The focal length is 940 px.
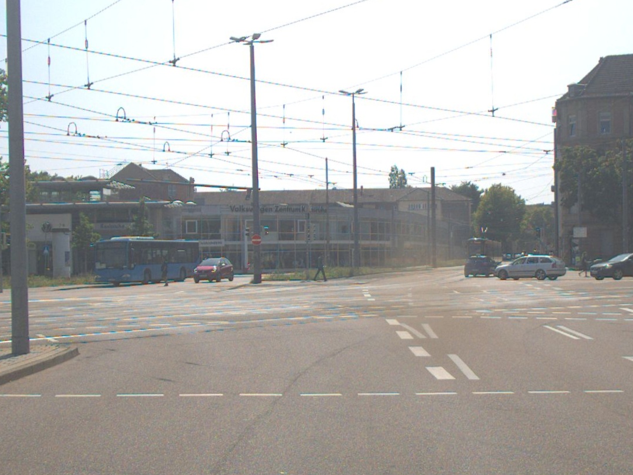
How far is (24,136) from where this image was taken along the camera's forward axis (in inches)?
558

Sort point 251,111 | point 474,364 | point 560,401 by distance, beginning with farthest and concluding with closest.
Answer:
point 251,111
point 474,364
point 560,401

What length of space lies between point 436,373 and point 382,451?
5.76 metres

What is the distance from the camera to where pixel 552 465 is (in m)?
7.13

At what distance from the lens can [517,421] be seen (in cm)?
914

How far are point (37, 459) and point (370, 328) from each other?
13.0 metres

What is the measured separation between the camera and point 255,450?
764 cm

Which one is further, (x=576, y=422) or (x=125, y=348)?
(x=125, y=348)

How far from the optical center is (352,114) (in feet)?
253

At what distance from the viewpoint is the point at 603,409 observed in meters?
9.81

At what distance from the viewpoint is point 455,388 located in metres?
11.4

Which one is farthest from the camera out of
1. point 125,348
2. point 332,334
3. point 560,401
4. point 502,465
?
point 332,334

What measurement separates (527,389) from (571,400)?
857 mm

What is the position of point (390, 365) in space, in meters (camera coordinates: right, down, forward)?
(1.09, 1.82, 13.98)

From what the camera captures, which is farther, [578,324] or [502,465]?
[578,324]

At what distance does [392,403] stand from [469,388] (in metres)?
1.64

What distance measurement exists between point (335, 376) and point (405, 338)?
5.62 meters

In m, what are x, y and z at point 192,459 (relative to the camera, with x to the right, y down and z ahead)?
(-0.95, 1.63, 7.21)

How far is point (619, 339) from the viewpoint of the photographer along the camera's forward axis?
59.2 ft

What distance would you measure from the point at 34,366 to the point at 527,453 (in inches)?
293

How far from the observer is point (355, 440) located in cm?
810

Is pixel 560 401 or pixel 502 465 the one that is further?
pixel 560 401

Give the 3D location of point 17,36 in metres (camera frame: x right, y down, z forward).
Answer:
(-4.46, -2.86, 14.15)
